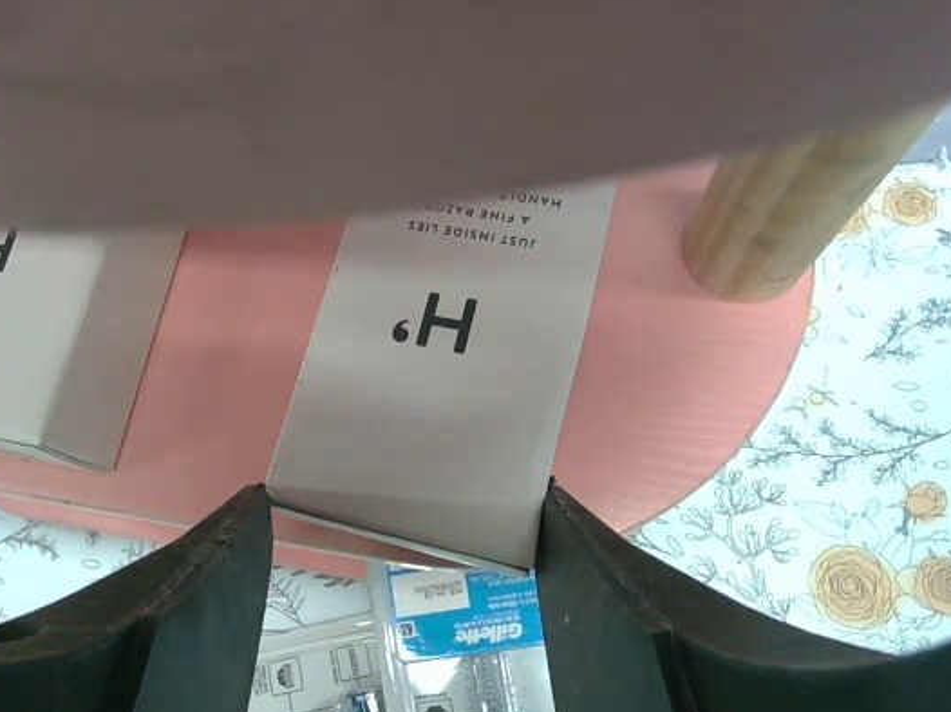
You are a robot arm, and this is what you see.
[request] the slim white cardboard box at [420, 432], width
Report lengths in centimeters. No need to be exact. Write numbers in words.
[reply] Five centimetres
